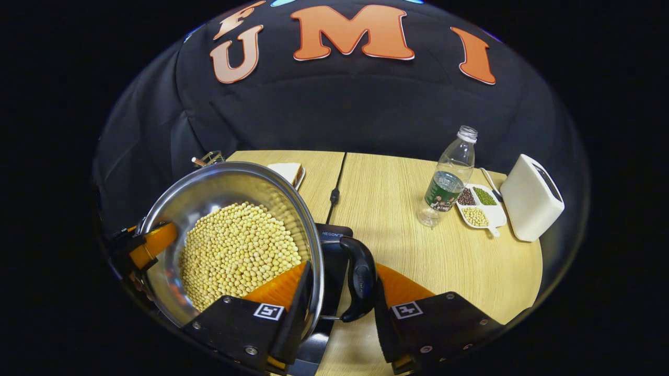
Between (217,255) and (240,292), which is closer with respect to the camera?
(240,292)

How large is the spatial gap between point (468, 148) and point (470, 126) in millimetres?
396

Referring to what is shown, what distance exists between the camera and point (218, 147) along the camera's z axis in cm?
60.6

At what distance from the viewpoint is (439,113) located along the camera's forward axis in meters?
0.408

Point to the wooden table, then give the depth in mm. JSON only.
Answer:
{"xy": [397, 250], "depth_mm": 272}

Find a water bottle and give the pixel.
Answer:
(449,177)

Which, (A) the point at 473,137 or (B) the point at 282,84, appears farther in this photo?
(B) the point at 282,84

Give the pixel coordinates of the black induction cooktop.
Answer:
(330, 249)

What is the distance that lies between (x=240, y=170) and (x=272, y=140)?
1.594 ft

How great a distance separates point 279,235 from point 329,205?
0.182 metres

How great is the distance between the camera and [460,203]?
0.318 m

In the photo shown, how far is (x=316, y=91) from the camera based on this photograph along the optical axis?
17.34 inches

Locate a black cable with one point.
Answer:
(334,196)

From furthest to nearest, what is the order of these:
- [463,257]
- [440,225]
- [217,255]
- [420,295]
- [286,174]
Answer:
1. [286,174]
2. [440,225]
3. [463,257]
4. [217,255]
5. [420,295]

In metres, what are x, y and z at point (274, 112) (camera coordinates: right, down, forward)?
(-0.220, -0.324, 0.504)

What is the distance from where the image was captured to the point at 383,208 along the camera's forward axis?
35.1cm

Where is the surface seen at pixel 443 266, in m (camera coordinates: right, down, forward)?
(0.194, 0.151, 0.228)

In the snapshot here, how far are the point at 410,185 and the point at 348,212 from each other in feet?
0.606

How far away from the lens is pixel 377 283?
0.100 meters

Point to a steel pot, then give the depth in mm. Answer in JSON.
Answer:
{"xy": [219, 183], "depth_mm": 198}

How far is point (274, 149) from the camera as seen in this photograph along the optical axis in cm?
63.2

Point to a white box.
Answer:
[533, 198]

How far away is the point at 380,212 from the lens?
344mm
